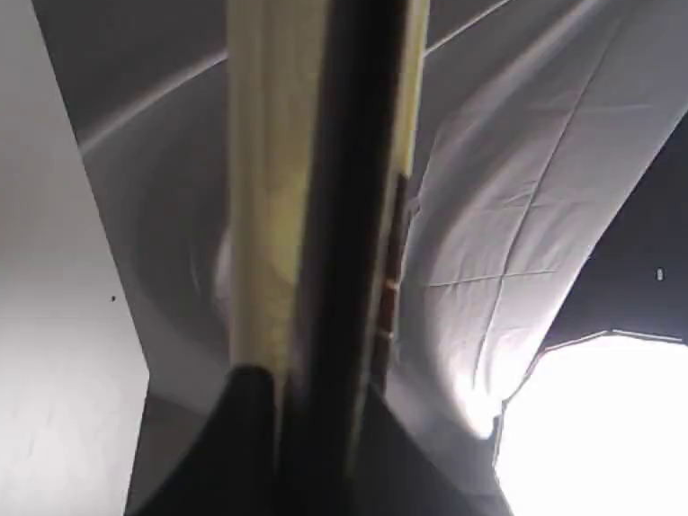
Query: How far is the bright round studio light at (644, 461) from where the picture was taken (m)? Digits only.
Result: 3.035
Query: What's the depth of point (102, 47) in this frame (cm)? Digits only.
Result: 135.0
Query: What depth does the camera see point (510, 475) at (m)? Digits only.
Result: 3.093
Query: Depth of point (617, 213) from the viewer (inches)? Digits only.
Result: 82.9
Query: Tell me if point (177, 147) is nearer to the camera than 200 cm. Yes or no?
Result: yes
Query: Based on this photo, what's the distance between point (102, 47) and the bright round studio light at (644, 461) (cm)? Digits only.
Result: 249.5
